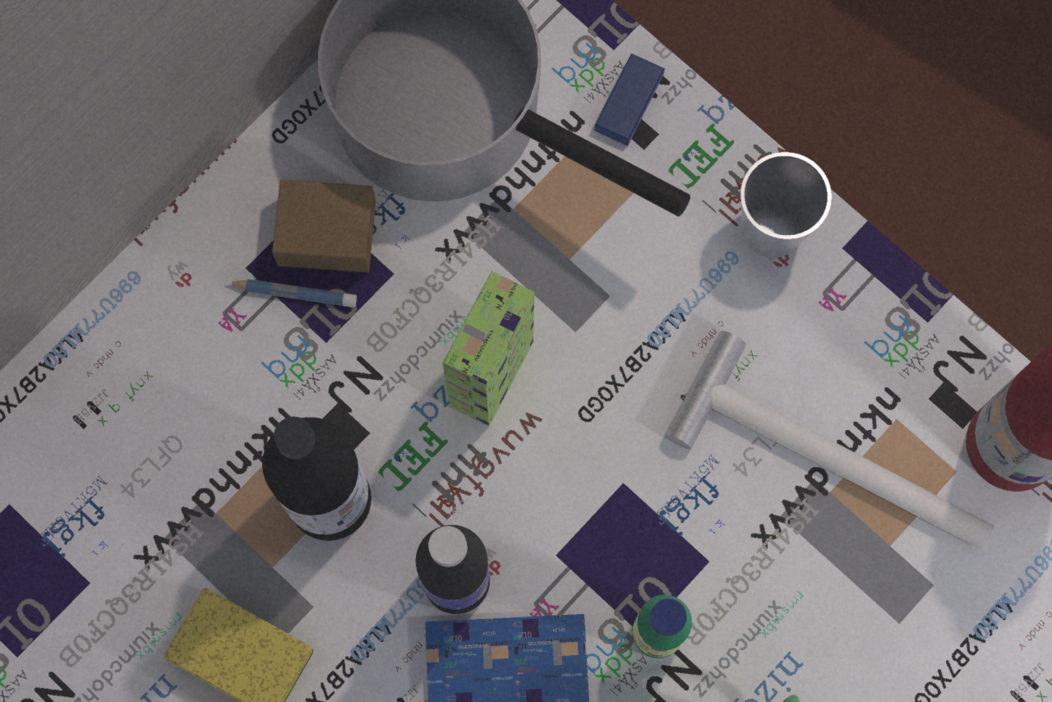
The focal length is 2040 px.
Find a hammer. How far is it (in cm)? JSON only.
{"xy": [808, 443], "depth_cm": 183.0}
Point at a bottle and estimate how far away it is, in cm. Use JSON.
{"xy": [662, 626], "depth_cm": 168.1}
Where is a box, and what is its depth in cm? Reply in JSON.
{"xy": [490, 348], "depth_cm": 169.0}
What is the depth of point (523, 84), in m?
1.931
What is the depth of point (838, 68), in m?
2.908
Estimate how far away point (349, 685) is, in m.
1.805
